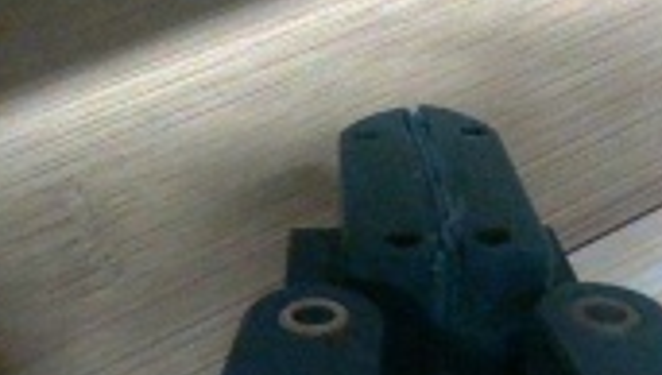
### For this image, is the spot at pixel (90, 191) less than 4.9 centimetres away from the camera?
no

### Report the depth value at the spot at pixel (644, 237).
approx. 11.7 centimetres

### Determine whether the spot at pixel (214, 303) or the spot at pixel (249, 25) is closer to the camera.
the spot at pixel (214, 303)

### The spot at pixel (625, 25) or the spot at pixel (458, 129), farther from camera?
the spot at pixel (625, 25)

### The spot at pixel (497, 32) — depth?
approx. 13.4 centimetres

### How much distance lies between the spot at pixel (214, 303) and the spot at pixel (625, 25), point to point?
approx. 7.8 centimetres

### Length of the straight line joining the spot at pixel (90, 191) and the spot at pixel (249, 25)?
approx. 3.7 centimetres

